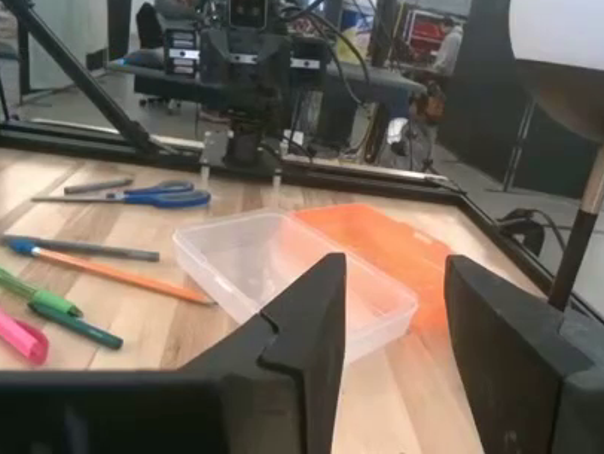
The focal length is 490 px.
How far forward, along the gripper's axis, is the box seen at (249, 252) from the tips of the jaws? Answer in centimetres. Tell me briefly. 36.1 cm from the fingertips.
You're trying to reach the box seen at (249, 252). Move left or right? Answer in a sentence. It's left for the box seen at (249, 252).
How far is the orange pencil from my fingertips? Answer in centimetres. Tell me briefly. About 44.6 cm from the orange pencil.
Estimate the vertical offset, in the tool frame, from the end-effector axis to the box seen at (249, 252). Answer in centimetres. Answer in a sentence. Go 18.6 cm down.
